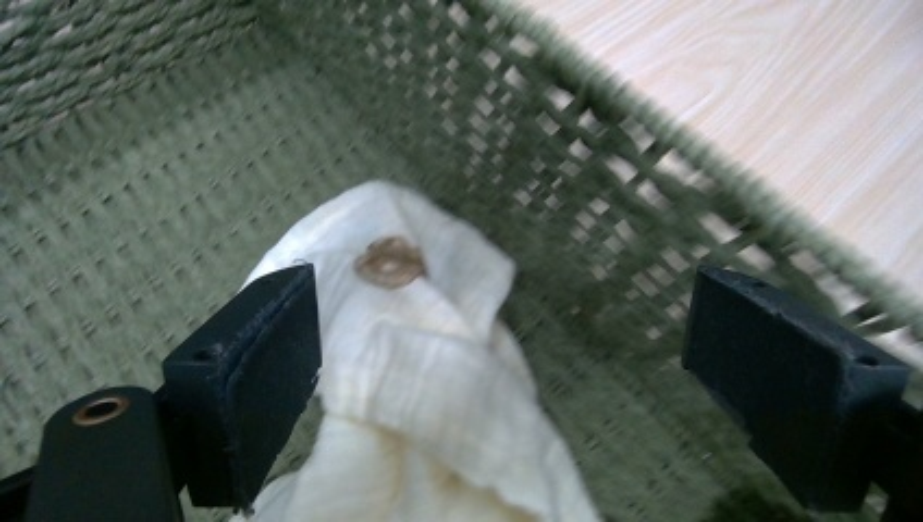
**Question:** The small brown stain less wide than 0.04 m?
**Answer:** Yes

**Question:** Which lies at the greater depth: the small brown stain or the cloth?
**Answer:** The small brown stain

**Question:** What is the direct line distance between the small brown stain at (388,262) and the cloth at (425,368)? Round it.
**Answer:** 0.05 m

